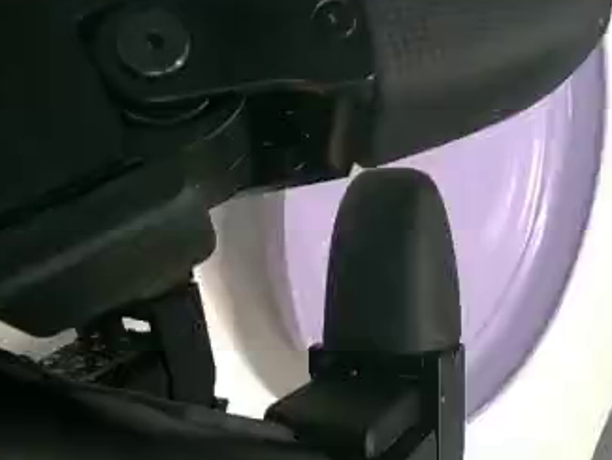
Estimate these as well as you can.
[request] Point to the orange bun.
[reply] No orange bun in this image.
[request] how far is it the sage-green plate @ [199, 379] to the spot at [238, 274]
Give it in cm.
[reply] Not in view.
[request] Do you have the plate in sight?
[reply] Yep.
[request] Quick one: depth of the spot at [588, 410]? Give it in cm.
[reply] 42.9
